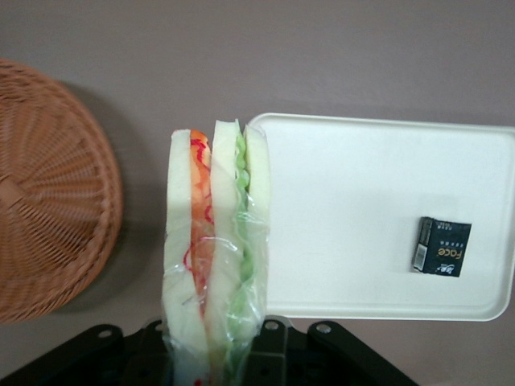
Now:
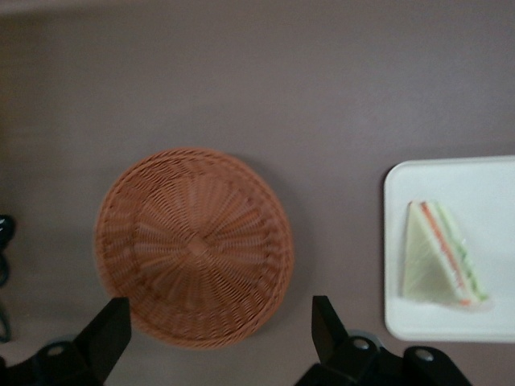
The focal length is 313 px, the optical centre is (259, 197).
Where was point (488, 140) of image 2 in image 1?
[357, 103]
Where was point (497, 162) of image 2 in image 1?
[363, 127]
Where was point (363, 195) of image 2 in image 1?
hidden
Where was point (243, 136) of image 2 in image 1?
[82, 61]
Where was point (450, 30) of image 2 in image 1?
out of view
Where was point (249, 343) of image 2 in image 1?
[76, 318]
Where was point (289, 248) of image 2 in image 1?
[116, 200]
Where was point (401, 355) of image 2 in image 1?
on the gripper
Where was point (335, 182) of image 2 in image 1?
hidden
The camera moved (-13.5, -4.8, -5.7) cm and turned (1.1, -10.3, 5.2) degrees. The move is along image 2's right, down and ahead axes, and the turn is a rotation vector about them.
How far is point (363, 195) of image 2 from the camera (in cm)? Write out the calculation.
Match in image 1: hidden, so can't triangulate
Estimated depth ≈ 46.0 cm
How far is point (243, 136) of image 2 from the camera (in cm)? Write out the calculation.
Match in image 1: (82, 61)
Lens distortion: small
Without the rotation = (82, 61) rotated by (-1.1, 10.3, -5.2) degrees = (141, 91)
Shift in x = 141 - 243 = -102 px
Pixels from centre = 141 - 259 = -118 px
Depth = (focal length · move right - pixels from centre · move ahead) / shift = (313 · (-13.5) - (-118) · (-5.7)) / (-102) = (-4225.5 - 672.6) / (-102) = -4898.1 / (-102) = 48.0 cm
